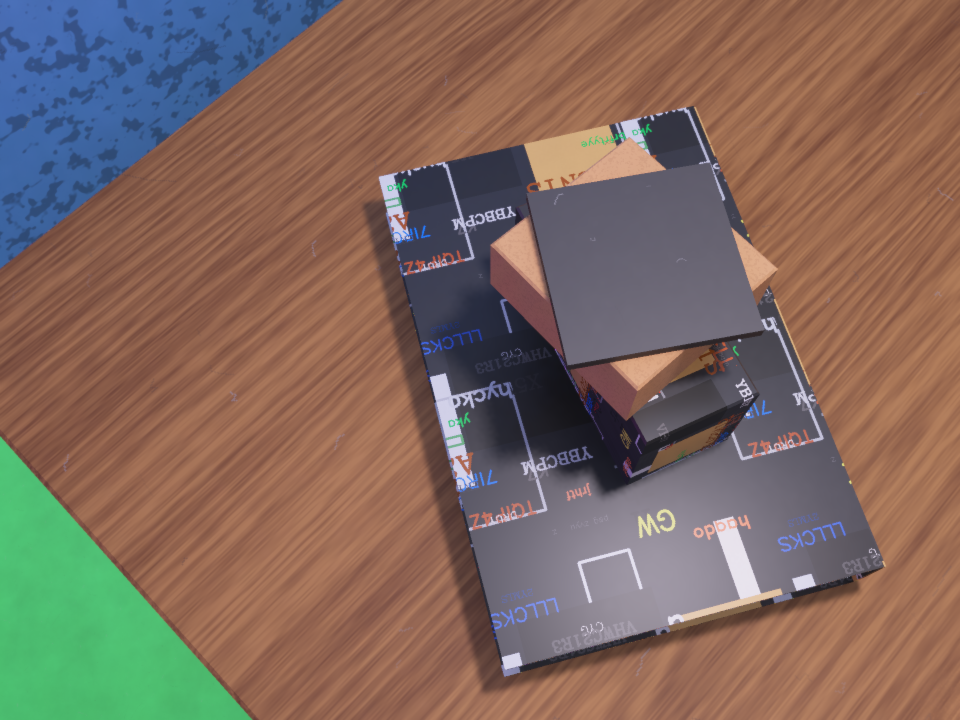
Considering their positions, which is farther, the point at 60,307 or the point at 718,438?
the point at 60,307

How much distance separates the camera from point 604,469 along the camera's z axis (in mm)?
345

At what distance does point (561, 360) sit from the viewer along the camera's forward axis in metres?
0.359

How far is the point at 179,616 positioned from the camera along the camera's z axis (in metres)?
0.356

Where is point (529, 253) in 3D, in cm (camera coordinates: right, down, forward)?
(1.5, -3.2, 29.4)

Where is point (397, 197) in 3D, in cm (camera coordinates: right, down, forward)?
(-3.3, -6.4, 38.9)

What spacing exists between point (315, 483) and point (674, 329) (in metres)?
0.161

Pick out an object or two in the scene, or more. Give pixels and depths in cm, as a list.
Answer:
- book (554,462): 34.7 cm

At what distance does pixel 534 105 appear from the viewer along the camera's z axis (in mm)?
439

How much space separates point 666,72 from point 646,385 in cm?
21.8

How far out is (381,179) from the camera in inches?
15.43

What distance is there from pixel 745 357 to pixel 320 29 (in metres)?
0.249

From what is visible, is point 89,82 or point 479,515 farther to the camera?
point 89,82

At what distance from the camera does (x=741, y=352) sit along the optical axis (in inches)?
14.23

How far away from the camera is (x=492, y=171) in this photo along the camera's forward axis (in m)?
0.393

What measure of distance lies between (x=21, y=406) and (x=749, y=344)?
0.283 metres

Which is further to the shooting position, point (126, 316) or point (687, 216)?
point (126, 316)

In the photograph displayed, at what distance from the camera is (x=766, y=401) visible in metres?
0.354
